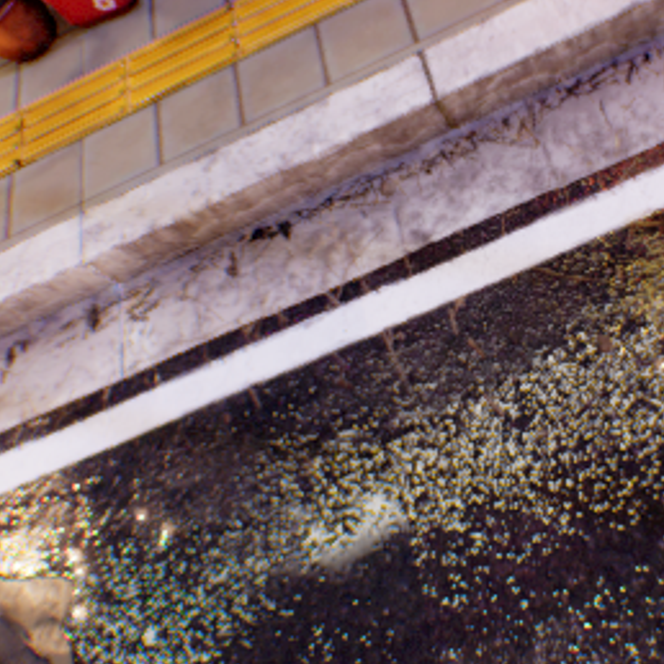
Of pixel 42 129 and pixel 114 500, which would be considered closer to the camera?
pixel 114 500

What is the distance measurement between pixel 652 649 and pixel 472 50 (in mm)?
1861

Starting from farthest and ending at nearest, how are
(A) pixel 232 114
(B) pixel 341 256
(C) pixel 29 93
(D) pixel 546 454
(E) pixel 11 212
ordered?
1. (C) pixel 29 93
2. (E) pixel 11 212
3. (A) pixel 232 114
4. (B) pixel 341 256
5. (D) pixel 546 454

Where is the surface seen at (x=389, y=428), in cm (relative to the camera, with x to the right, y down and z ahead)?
(19, 28, 251)

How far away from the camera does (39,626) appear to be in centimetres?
289

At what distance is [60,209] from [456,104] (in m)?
1.57

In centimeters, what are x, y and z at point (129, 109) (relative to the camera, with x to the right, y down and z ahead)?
(-75, -88, 338)

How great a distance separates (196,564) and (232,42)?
6.19 feet

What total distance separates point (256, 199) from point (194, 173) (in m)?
0.26

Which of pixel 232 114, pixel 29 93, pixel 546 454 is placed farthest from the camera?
pixel 29 93

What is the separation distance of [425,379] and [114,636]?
3.88ft

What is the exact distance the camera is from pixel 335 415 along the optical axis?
2628 millimetres

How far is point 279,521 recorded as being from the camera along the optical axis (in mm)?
2592

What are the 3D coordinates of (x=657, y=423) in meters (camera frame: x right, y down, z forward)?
(0.87, 0.24, 2.10)

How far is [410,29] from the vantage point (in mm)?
2809

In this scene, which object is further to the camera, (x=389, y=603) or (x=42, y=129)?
(x=42, y=129)

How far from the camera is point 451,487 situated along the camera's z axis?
234cm

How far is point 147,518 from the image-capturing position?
9.32 feet

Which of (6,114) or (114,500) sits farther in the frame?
(6,114)

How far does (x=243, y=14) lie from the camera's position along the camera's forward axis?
328cm

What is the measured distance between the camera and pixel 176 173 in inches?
122

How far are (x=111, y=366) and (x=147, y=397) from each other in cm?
22

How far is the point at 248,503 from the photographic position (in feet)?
8.76
